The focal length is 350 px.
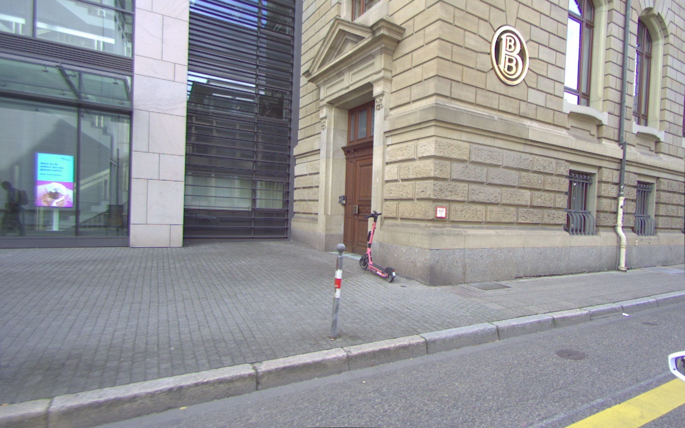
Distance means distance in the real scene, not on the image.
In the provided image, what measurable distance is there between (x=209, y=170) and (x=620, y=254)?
12.2 m

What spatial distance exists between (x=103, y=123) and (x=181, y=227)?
1746 cm

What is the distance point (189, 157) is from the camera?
1042cm

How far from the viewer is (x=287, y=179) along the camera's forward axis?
38.7 ft

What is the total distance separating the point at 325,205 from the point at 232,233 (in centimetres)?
331

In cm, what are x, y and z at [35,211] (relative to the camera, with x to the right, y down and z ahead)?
(-1904, -30, 2157)

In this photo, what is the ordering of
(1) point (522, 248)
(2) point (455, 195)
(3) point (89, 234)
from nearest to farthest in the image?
1. (2) point (455, 195)
2. (1) point (522, 248)
3. (3) point (89, 234)

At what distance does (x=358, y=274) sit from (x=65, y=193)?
23.6 m

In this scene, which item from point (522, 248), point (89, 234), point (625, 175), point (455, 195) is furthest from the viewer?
point (625, 175)

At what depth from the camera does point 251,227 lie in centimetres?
1135

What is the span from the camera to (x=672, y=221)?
39.5ft

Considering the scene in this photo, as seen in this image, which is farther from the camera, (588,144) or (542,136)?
(588,144)

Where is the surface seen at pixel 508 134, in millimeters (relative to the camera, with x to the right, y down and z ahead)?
(3564, -1724, 7669)

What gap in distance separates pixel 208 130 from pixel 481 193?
801cm

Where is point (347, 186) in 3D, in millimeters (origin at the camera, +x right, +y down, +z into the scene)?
(59, -846, 10069)

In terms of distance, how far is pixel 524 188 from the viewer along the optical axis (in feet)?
26.5

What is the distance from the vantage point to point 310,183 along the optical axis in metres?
10.7

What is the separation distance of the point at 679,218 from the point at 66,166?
31.0 metres

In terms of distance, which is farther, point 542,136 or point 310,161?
point 310,161

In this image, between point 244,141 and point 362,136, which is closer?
point 362,136

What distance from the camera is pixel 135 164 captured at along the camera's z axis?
8.88 meters

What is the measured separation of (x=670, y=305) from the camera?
665cm

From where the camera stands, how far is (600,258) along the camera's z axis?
964cm
